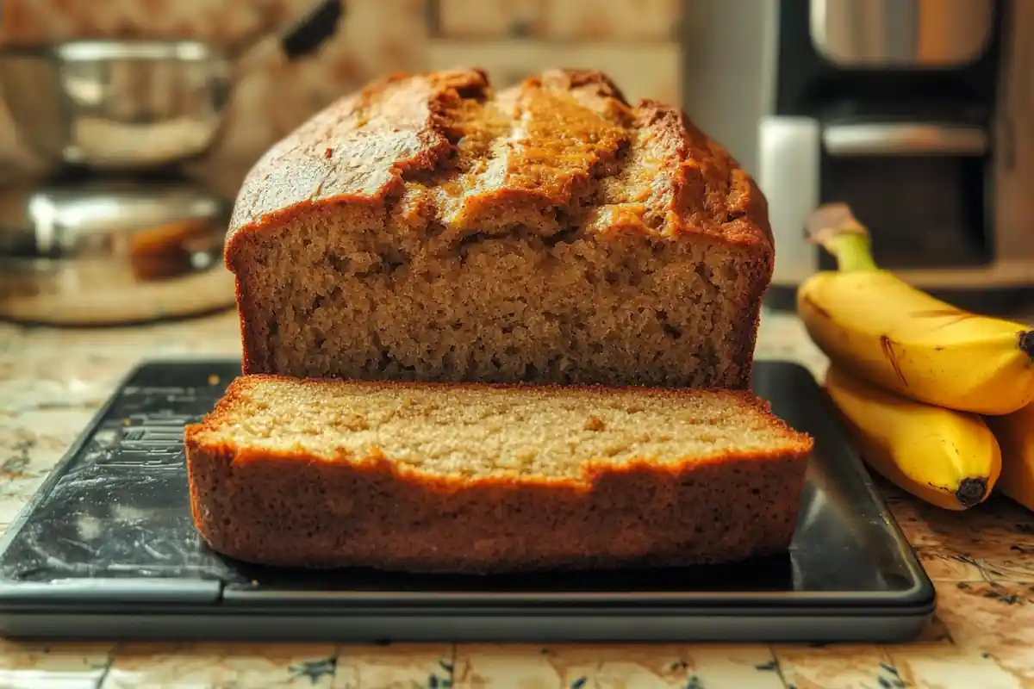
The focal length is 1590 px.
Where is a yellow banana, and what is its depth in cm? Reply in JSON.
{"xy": [918, 443], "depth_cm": 37.2}
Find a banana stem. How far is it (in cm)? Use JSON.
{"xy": [848, 248], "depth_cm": 44.4}
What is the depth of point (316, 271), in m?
0.38
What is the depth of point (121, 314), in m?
0.54
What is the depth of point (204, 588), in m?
0.33
